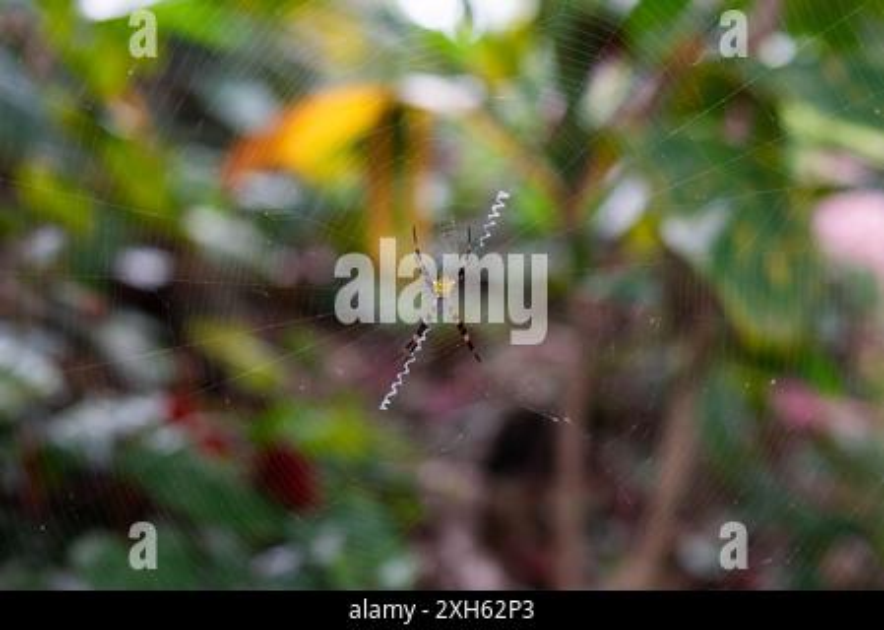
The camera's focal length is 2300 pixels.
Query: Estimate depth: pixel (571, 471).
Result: 212 cm
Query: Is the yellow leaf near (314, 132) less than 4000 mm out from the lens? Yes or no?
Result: yes
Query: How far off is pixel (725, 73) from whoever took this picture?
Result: 204 cm
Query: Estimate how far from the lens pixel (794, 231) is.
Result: 207 cm
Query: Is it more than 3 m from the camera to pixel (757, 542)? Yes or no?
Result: no
